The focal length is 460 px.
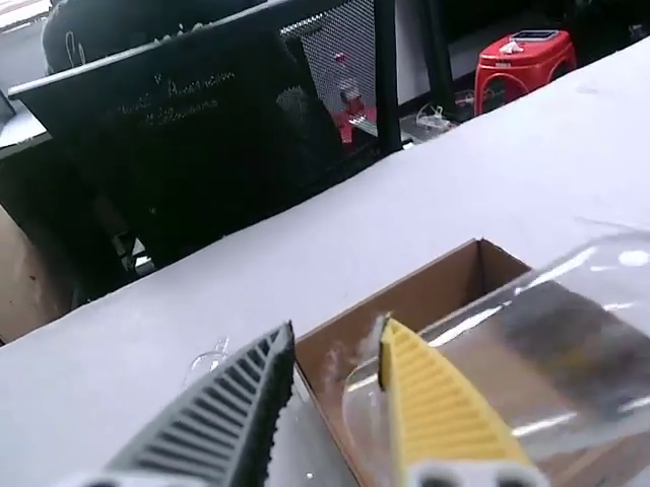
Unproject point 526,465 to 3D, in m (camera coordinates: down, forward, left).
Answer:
(0.039, 0.081, -0.036)

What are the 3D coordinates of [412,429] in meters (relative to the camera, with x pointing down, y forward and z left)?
(0.037, 0.090, -0.018)

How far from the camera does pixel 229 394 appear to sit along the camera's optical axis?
97 mm

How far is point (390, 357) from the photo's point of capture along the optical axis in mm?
116

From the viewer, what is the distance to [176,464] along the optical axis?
0.264ft

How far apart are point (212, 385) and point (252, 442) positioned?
16 millimetres

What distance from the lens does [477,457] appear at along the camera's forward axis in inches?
3.27

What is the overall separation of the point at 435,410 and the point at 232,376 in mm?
44

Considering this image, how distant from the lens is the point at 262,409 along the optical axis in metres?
0.095

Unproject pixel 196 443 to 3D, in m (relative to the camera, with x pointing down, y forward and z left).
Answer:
(0.037, 0.085, 0.022)

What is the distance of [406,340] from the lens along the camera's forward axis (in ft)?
0.394

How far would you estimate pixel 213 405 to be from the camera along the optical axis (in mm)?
93

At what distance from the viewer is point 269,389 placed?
10.1 cm

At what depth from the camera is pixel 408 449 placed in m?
0.086
